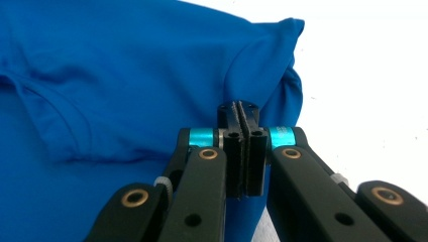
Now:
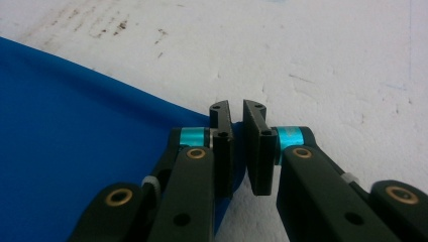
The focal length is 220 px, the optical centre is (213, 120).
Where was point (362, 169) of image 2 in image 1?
hidden
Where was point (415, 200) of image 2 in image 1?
on the gripper
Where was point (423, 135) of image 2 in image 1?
out of view
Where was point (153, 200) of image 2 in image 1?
on the gripper
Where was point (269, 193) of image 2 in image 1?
on the gripper
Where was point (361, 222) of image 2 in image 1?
on the gripper
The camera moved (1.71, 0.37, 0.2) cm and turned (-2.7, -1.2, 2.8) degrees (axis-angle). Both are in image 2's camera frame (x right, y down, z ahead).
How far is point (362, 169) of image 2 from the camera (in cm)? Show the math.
Same point in image 1: hidden, so can't triangulate
Estimated depth ≈ 10.6 cm
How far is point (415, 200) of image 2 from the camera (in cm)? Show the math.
Same point in image 1: it moves with the camera, so can't triangulate
Estimated depth ≈ 5.4 cm
